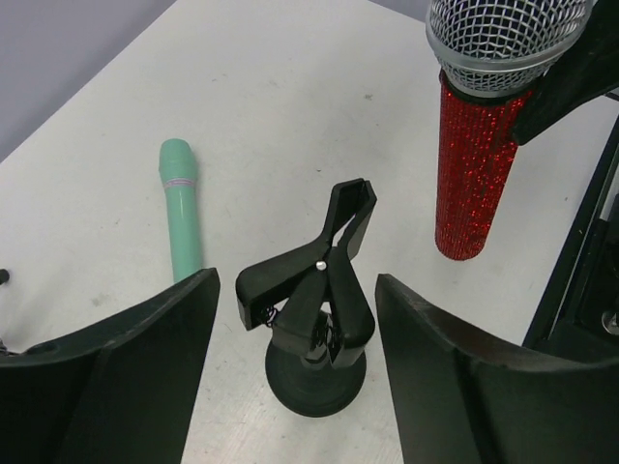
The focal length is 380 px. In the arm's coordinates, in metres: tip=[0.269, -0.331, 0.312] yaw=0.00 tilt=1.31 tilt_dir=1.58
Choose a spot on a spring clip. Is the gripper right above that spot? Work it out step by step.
Spring clip: at (319, 271)
Where the gripper would land: (294, 280)
Offset right in the picture ≈ 0.010 m
Offset up in the picture ≈ 0.001 m
Picture right, in the arm's axes = (cos(yaw), sin(yaw)) = (cos(0.00), sin(0.00)) = (1.000, 0.000)
Picture up, in the arm's axes = (-sin(yaw), cos(yaw)) = (0.000, 1.000)
Move = offset right * picture right + offset up * picture up = 0.010 * (1.000, 0.000) + 0.001 * (0.000, 1.000) = (0.010, 0.001) m
Goal = tip + move = (0.269, -0.331) + (0.010, 0.001) = (0.279, -0.330) m
Distance to move = sqrt(0.010^2 + 0.001^2) = 0.010 m
Lined up (within 0.02 m)? 0.010 < 0.02, so yes
